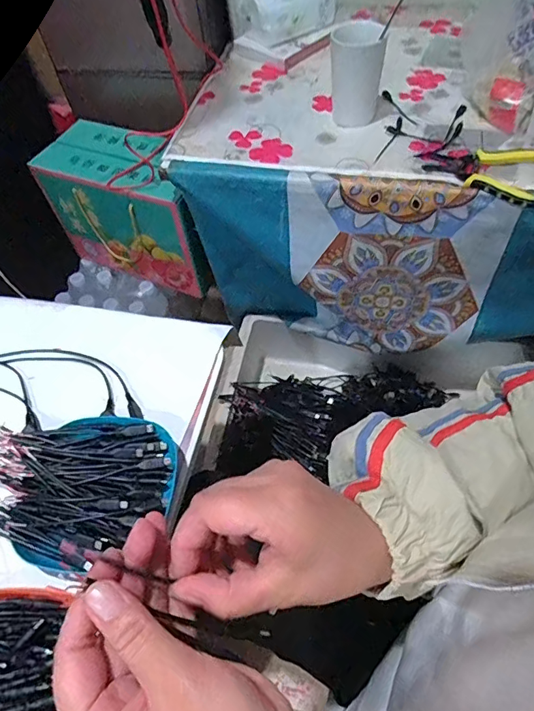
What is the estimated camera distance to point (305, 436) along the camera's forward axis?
75.6 centimetres

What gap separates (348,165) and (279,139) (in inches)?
4.68

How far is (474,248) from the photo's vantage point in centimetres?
70.0

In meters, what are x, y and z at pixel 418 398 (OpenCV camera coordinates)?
(0.294, 0.084, 0.912)

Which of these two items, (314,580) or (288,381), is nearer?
(314,580)

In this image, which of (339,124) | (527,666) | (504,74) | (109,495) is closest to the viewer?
(527,666)

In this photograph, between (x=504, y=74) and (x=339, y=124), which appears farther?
(x=339, y=124)

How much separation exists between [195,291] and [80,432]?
0.543 m

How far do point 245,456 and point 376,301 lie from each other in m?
0.344

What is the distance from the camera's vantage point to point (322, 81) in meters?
0.790

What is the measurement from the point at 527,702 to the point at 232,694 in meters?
0.134

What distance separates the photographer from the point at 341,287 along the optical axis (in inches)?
31.49

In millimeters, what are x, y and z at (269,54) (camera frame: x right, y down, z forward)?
(5, -534, 832)

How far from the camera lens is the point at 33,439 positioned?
17.11 inches

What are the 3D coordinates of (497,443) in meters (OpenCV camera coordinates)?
(0.160, 0.061, 0.326)

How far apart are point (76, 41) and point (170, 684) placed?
1.022m

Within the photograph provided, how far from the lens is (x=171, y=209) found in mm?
782

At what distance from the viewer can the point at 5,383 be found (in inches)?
20.57

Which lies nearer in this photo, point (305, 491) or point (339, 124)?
point (305, 491)

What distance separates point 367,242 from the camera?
720 mm

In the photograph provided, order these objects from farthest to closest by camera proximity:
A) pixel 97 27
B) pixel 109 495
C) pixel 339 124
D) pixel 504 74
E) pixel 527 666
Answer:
1. pixel 97 27
2. pixel 339 124
3. pixel 504 74
4. pixel 109 495
5. pixel 527 666

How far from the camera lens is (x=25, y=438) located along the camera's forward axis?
43.3 cm

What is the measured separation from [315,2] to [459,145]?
1.269 feet
